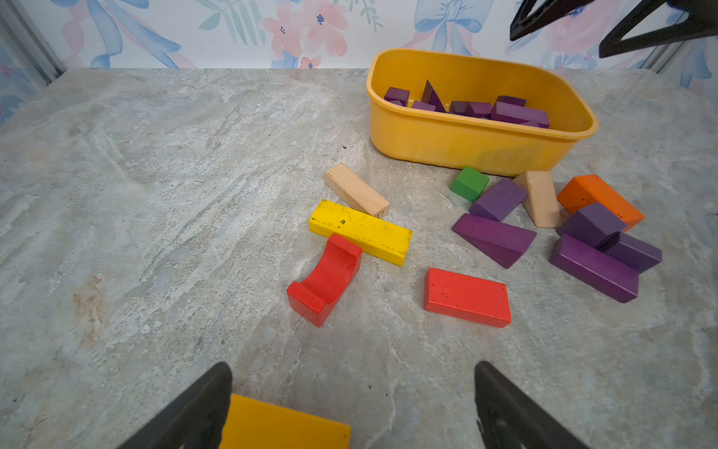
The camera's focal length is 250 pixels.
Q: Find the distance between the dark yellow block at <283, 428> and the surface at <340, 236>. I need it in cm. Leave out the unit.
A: 11.8
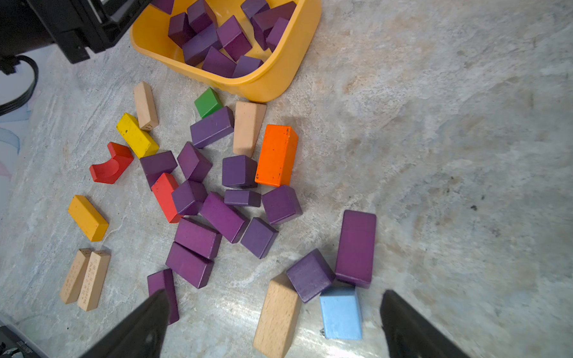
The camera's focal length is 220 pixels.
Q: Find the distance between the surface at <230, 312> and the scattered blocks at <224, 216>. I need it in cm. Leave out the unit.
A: 10.7
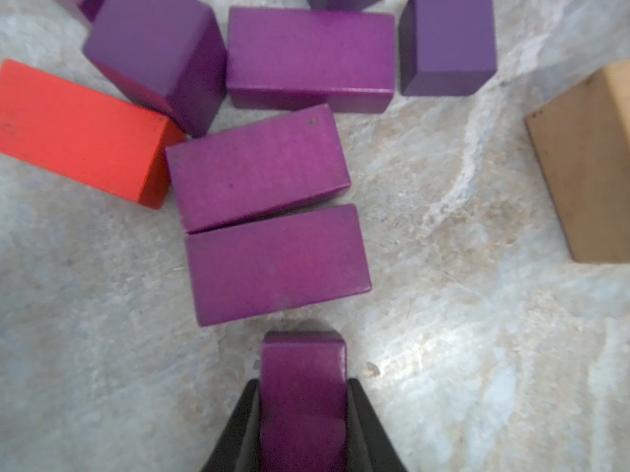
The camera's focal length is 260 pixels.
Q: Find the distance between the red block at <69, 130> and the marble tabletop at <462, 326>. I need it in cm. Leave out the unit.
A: 15.5
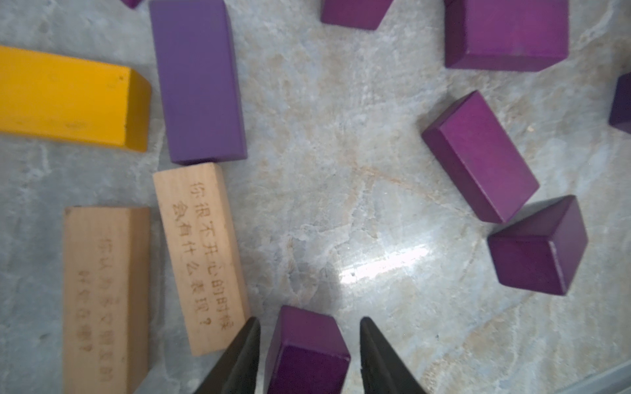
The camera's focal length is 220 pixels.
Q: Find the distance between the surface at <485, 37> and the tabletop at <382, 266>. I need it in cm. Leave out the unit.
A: 11.6
